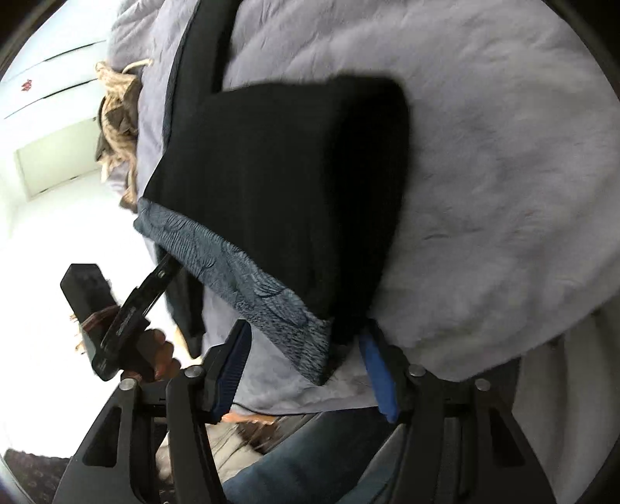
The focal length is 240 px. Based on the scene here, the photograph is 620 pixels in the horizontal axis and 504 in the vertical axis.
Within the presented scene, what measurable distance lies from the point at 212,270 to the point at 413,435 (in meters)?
0.153

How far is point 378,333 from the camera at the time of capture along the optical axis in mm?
105

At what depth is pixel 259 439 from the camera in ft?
3.609

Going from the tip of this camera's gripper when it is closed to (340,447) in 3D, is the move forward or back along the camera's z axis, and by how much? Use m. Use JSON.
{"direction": "forward", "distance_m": 0.177}

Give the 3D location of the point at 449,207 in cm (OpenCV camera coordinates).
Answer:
(5.5, -2.1, 7.7)

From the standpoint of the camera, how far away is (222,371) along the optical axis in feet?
0.271

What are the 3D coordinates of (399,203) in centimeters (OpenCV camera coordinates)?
(4.0, -2.5, 9.2)

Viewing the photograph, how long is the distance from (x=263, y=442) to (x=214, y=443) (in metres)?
0.293

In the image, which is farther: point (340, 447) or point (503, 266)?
point (340, 447)

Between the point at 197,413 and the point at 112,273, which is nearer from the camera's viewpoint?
the point at 197,413

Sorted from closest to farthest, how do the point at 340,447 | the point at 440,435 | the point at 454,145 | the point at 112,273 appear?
the point at 440,435
the point at 454,145
the point at 340,447
the point at 112,273

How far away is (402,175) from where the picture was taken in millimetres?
86

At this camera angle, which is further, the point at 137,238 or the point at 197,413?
the point at 137,238

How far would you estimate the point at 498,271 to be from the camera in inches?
2.74

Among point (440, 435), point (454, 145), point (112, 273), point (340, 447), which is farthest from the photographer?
point (112, 273)

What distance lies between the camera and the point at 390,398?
70 mm

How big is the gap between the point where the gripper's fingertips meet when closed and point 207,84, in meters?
0.215

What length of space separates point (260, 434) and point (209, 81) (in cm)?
152.8

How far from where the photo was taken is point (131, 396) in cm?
5.8

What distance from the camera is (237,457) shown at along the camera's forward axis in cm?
100.7

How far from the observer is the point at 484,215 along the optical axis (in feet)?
0.222

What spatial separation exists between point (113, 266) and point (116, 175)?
1209mm

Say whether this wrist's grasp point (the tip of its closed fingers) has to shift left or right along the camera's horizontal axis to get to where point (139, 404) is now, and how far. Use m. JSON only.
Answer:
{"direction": "left", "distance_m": 0.061}

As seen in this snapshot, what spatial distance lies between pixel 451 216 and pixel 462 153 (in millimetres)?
25

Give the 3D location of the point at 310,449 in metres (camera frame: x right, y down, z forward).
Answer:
(0.010, 0.327, 0.322)

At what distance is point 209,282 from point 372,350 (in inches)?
4.93

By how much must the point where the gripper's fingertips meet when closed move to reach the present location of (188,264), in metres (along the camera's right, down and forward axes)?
(-0.095, -0.035, 0.047)
